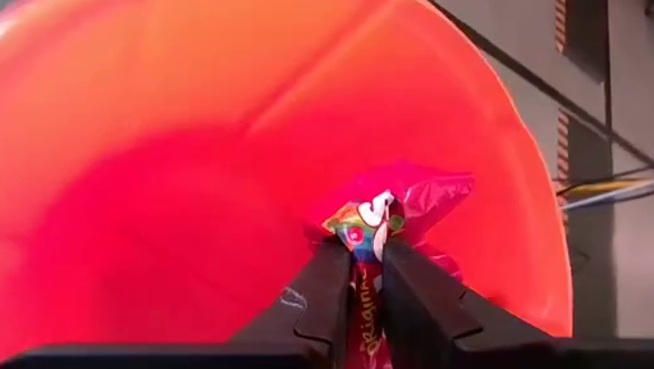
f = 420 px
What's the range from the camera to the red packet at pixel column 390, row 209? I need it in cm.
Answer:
10.3 cm
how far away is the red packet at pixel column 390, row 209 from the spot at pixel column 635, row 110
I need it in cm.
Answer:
358.4 cm
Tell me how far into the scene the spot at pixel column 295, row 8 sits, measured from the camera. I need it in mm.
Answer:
121 mm
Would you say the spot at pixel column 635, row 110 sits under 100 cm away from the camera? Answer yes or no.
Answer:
no
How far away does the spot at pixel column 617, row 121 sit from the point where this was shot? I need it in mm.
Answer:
2733 mm
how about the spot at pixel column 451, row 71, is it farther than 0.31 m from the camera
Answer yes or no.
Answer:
no
